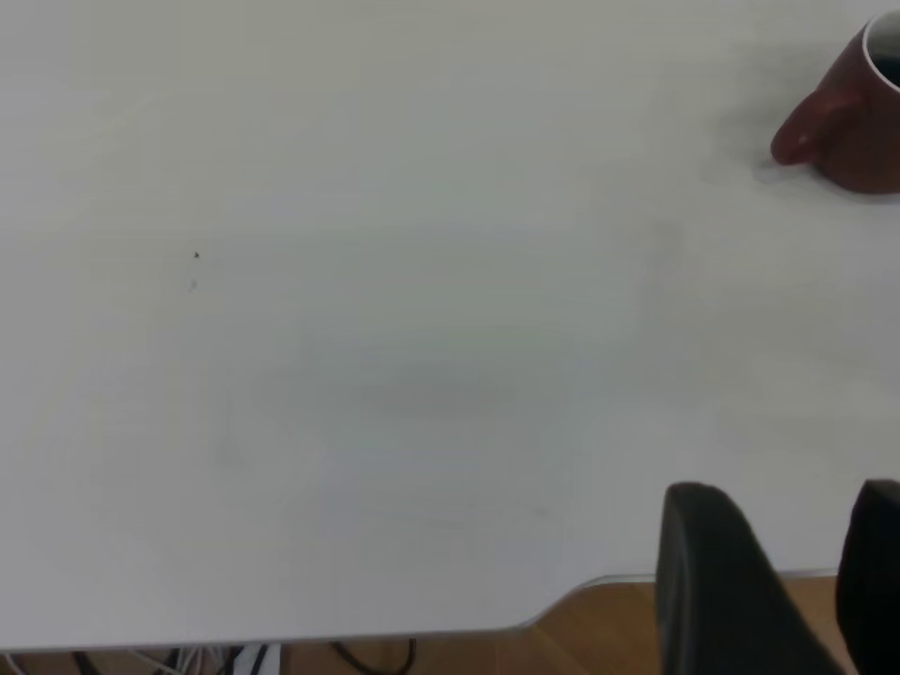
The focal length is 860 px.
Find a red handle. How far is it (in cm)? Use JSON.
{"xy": [823, 113], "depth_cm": 52.1}
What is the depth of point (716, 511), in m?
0.113
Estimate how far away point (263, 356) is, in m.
0.522
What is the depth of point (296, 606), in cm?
46.0
